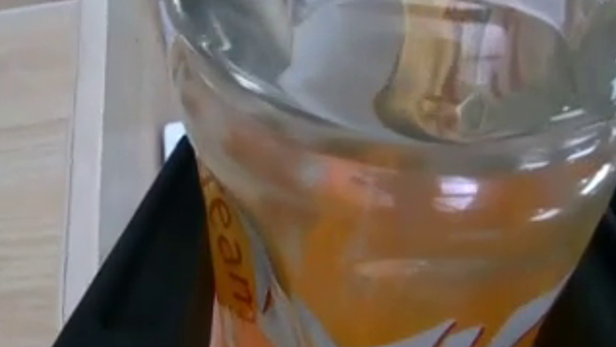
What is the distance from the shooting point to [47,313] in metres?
0.346

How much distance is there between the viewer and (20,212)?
37.3 cm

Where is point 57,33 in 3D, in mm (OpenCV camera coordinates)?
(-164, -91, 417)

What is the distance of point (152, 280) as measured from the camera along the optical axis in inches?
3.56

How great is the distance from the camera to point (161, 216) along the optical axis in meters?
0.100

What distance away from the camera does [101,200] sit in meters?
0.397

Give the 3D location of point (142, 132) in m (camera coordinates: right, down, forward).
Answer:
(-0.121, -0.030, 0.470)

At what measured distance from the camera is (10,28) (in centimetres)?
42.7

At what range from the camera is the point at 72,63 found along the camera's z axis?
406 mm

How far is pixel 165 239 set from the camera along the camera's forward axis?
0.318 feet

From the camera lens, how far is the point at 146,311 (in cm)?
8.5
